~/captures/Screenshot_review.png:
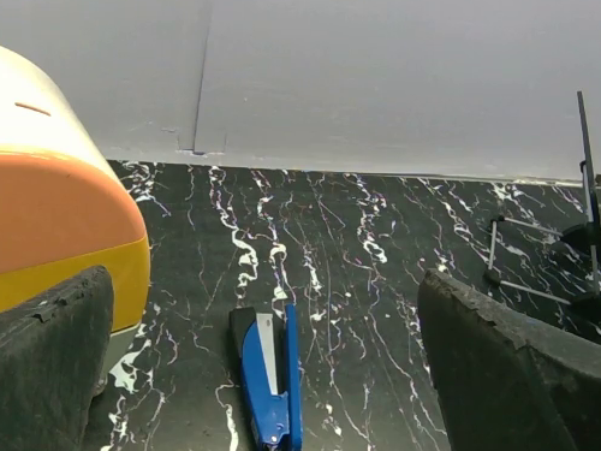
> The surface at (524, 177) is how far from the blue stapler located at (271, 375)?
~67.1 cm
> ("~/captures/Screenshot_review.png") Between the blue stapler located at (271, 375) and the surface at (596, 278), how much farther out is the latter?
~27.4 cm
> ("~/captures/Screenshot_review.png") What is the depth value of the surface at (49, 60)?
~62.8 cm
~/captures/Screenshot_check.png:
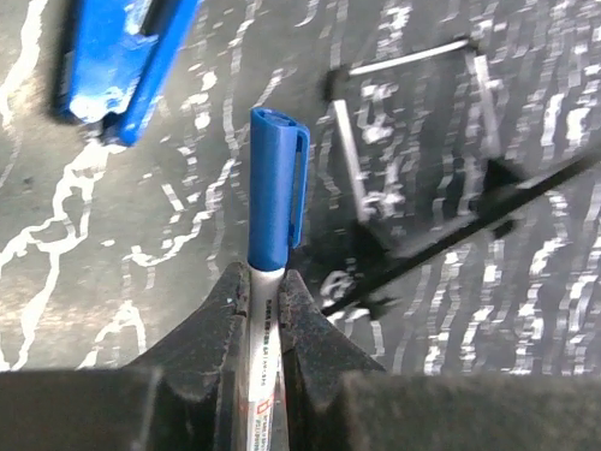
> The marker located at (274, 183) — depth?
~12.7 cm
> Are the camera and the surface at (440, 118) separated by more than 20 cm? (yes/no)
yes
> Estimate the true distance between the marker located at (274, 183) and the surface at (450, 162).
~32.8 cm
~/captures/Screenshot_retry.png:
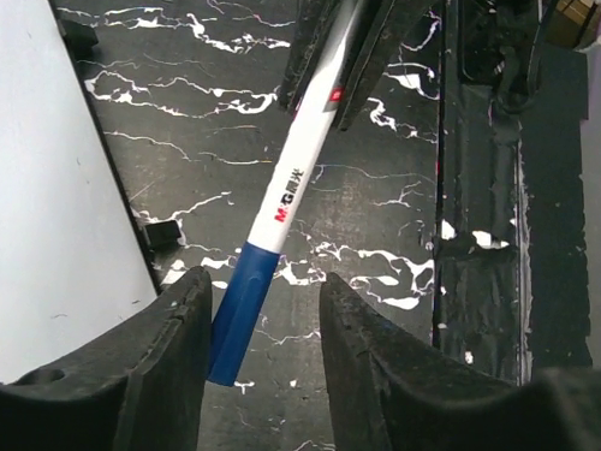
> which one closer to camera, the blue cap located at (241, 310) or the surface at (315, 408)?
the blue cap located at (241, 310)
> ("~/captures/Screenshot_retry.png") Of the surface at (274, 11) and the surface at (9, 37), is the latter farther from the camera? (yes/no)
no
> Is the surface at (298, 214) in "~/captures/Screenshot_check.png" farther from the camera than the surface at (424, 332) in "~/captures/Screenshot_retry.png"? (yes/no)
no
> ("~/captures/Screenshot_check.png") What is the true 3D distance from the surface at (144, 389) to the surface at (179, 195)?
~25.0 cm
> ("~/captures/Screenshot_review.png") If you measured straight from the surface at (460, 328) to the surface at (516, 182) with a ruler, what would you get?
~86.8 cm
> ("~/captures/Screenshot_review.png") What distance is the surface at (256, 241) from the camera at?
~63.1 cm
